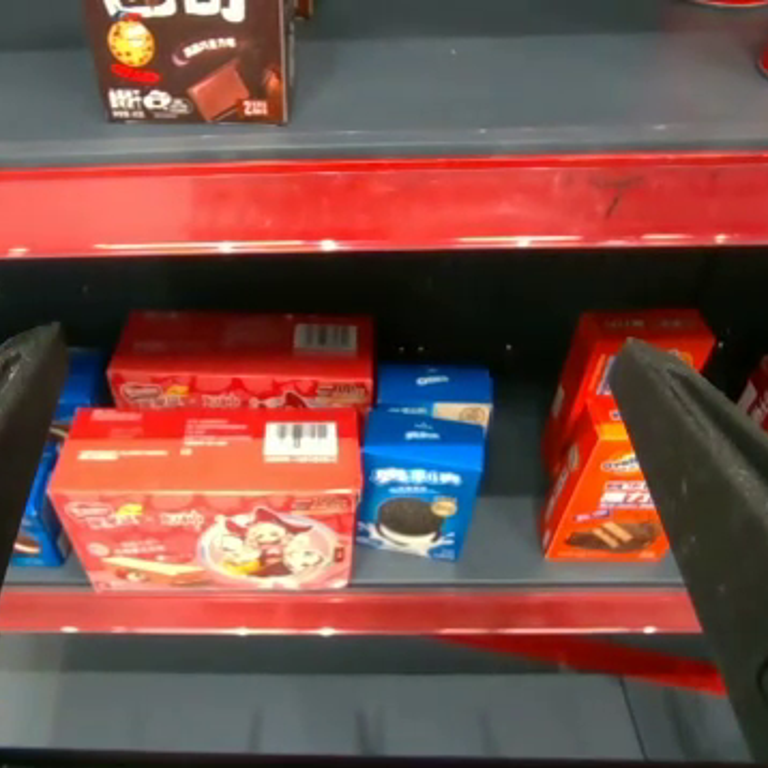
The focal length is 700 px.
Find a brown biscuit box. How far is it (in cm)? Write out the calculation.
Location: (189, 54)
Opposite edges: (95, 62), (290, 62)
Apparent size = 290 − 95 = 195 px
Actual size ≈ 9.3 cm
Distance from the camera = focal length × actual size ÷ apparent size = 700 × 9.3 ÷ 195 = 33.4 cm
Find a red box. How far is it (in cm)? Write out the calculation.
Location: (204, 496)
Opposite edges: (54, 499), (357, 499)
Apparent size = 357 − 54 = 303 px
Actual size ≈ 23.6 cm
Distance from the camera = focal length × actual size ÷ apparent size = 700 × 23.6 ÷ 303 = 54.5 cm
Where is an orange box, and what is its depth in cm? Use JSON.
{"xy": [599, 522], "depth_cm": 59.8}
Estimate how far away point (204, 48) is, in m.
0.316
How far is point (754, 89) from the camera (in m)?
0.354
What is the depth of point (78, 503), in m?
0.548
